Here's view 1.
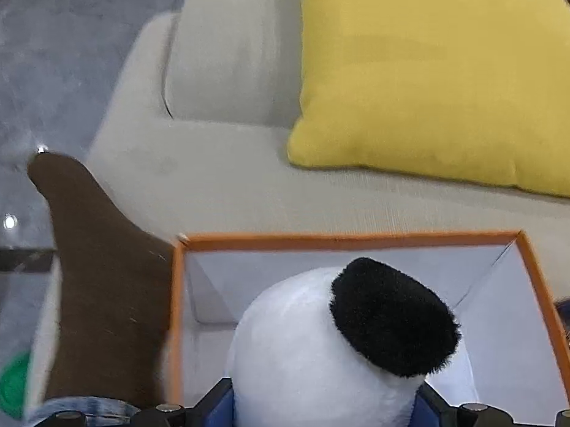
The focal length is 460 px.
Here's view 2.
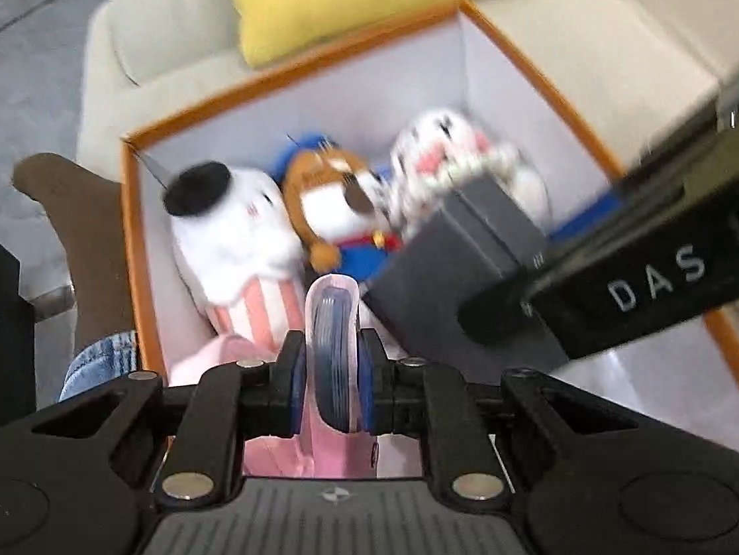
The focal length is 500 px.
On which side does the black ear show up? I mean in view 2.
left
